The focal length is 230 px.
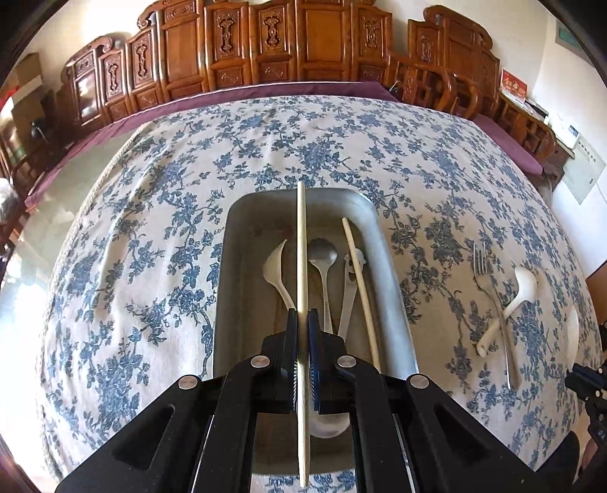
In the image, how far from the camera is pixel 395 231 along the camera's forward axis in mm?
245

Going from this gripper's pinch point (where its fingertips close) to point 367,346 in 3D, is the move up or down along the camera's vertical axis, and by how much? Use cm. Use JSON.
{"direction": "down", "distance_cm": 3.8}

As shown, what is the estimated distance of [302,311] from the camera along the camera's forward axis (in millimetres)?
120

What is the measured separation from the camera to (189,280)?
210 mm

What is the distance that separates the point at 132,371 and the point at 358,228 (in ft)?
0.863

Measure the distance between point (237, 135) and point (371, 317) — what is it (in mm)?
363

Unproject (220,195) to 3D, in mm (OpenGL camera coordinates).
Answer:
(-104, 78, -272)

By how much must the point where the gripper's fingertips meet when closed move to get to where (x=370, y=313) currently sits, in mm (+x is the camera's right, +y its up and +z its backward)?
(56, -11, -54)

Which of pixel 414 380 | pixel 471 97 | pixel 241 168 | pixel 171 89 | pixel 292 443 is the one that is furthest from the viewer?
pixel 171 89

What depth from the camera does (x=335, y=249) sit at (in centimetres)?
22.3

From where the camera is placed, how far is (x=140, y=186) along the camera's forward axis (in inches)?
11.17

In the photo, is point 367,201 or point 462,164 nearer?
point 367,201

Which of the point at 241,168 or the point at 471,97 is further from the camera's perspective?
the point at 471,97

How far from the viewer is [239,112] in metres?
0.410

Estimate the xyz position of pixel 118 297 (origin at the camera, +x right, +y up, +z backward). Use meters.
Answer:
(-0.203, -0.043, -0.194)

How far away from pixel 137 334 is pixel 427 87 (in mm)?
1041

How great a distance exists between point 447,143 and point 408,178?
0.216m

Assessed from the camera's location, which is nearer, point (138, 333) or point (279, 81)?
point (138, 333)

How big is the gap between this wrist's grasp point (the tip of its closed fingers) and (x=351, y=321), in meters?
0.075

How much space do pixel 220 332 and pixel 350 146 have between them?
1.081 ft

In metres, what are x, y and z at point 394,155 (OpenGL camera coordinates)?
(0.148, 0.166, -0.331)

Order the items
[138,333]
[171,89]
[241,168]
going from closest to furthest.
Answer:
1. [138,333]
2. [241,168]
3. [171,89]

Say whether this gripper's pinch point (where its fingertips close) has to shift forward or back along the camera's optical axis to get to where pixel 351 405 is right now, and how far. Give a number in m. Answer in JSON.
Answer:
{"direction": "back", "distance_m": 0.066}

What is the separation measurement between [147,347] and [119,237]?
158 mm

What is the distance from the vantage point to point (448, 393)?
0.151 metres

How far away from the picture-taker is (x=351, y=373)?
74 millimetres

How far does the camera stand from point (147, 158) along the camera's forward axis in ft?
1.110
